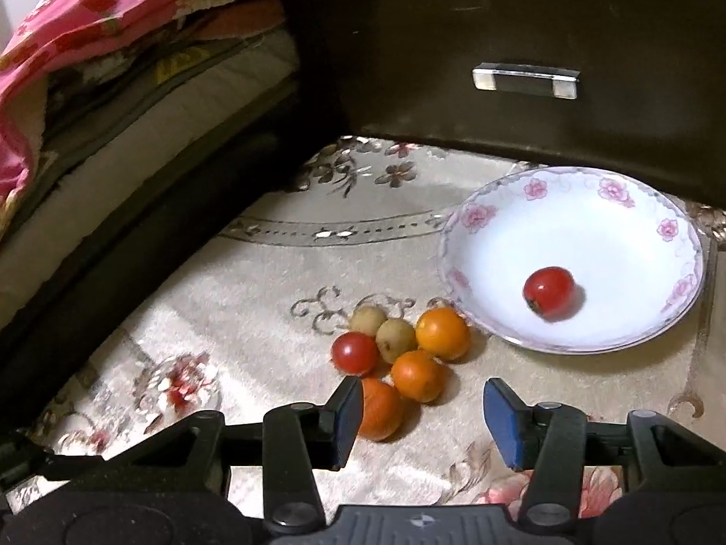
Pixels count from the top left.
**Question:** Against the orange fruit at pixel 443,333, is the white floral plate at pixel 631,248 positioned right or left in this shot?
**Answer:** right

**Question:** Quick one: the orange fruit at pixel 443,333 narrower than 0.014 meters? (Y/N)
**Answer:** N

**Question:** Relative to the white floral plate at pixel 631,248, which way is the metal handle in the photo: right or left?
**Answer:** left

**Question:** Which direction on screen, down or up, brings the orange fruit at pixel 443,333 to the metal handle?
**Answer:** up

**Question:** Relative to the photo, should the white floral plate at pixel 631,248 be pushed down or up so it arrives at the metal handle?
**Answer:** up

